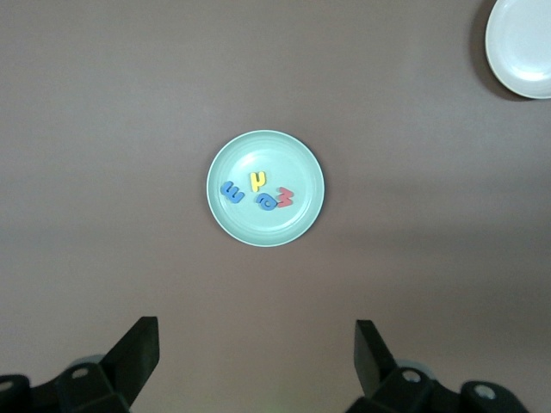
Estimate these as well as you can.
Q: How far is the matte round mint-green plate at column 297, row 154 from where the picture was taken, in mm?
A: 572
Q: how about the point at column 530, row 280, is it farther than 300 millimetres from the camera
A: yes
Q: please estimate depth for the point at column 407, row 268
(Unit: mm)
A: 618
